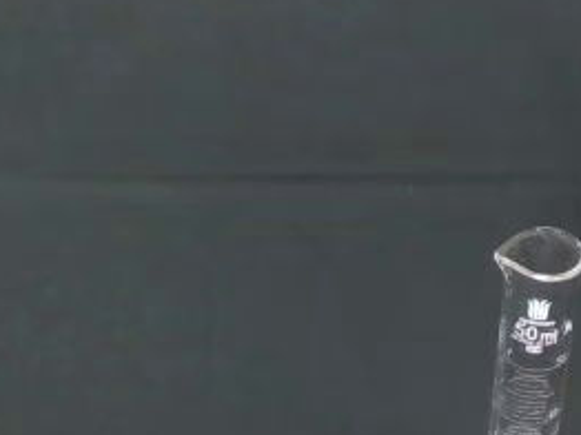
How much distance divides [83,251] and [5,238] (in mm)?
45

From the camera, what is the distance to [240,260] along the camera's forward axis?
0.748 m

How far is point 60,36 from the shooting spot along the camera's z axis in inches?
36.46

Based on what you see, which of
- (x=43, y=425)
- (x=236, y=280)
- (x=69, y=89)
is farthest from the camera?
(x=69, y=89)

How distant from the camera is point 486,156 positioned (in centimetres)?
81.8

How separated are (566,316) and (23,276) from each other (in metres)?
0.371

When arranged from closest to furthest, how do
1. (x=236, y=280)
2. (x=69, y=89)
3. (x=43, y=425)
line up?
(x=43, y=425) < (x=236, y=280) < (x=69, y=89)

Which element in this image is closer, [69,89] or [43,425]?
[43,425]

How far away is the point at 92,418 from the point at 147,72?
29.9cm

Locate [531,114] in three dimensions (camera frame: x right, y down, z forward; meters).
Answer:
(0.152, -0.066, 0.849)

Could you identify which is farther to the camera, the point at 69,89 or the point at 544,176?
the point at 69,89

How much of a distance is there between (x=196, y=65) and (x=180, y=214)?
0.153 m

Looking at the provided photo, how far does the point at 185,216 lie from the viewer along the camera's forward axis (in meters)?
0.779

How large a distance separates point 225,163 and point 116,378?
0.181 m

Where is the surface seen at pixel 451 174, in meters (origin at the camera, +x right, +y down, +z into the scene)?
(0.096, -0.026, 0.805)

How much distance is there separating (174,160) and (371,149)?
0.119 meters

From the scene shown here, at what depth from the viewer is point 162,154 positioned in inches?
32.41

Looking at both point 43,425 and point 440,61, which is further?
point 440,61

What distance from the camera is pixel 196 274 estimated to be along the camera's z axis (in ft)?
2.431

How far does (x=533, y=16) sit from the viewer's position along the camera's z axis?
939 mm

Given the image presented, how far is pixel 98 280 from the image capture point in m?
0.738

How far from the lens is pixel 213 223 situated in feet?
2.537

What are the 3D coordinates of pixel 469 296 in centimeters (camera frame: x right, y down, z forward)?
(9.6, 4.2, 72.2)
